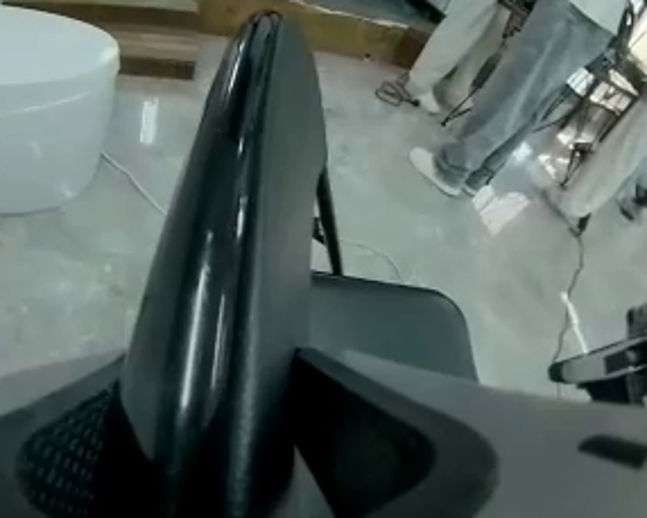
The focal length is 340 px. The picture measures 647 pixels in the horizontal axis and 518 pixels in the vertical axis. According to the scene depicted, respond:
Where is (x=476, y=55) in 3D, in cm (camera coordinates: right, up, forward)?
(87.3, 102.8, 162.8)

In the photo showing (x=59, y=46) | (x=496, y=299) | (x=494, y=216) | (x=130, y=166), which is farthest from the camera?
(x=494, y=216)

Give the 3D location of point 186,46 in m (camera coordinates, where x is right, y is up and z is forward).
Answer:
(-0.600, 0.981, 1.284)

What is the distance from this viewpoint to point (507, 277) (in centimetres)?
145.4

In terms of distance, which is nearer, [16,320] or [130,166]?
[16,320]

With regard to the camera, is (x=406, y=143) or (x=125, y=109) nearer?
(x=125, y=109)

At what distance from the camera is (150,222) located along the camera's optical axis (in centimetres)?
91.9

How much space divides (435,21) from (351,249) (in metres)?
2.09

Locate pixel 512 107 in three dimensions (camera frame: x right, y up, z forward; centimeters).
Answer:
(72.7, 51.9, 117.2)

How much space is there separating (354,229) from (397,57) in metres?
1.55

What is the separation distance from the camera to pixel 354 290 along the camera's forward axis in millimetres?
590

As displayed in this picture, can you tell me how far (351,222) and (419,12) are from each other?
2.05 m

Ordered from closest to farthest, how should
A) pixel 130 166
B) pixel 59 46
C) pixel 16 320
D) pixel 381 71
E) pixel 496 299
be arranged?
1. pixel 59 46
2. pixel 16 320
3. pixel 130 166
4. pixel 496 299
5. pixel 381 71

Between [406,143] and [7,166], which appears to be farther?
[406,143]

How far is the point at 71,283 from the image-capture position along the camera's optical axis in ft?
2.44

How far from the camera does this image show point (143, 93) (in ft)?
3.81

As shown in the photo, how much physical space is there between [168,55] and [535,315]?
1.92 m

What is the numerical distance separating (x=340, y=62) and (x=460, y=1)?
2.568 feet

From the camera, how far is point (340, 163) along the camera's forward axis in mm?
1393

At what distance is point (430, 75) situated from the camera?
1781 mm

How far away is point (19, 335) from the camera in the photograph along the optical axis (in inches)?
24.74

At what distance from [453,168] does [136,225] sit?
128.6cm

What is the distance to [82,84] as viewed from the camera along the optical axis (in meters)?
0.54
